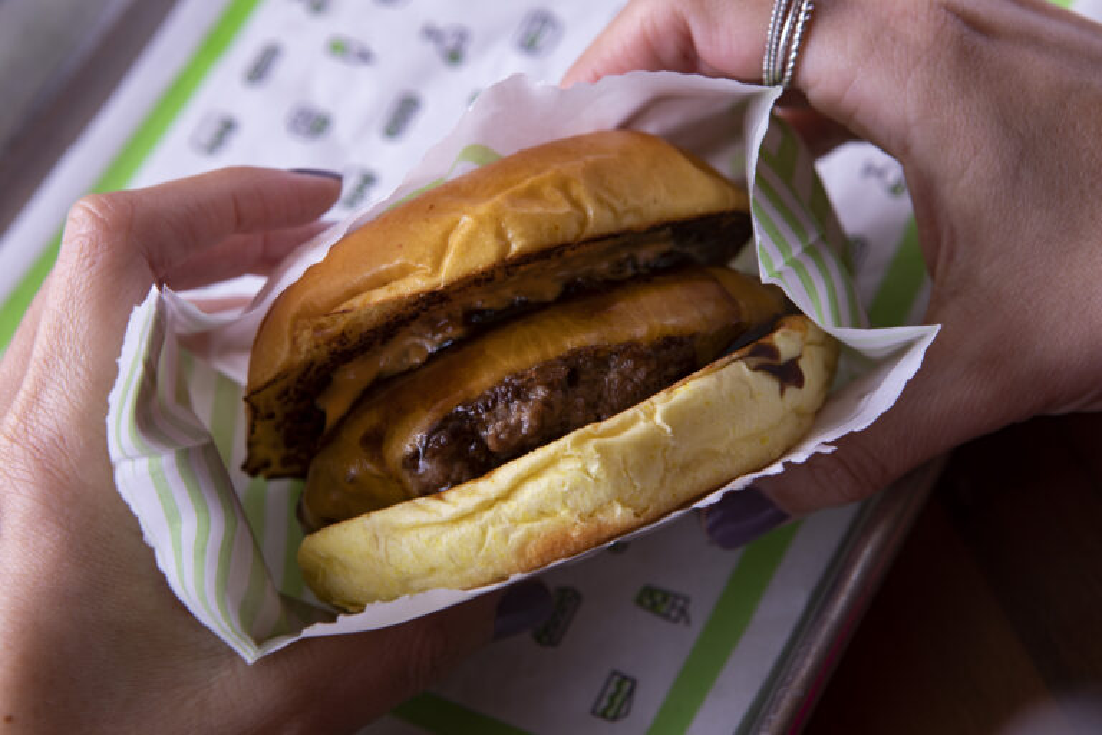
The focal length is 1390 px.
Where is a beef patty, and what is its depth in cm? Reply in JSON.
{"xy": [543, 406], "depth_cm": 24.4}
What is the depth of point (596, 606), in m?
0.297
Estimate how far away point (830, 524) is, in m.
0.296
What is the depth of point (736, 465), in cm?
23.9
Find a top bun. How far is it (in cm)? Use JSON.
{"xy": [474, 269], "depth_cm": 24.0}
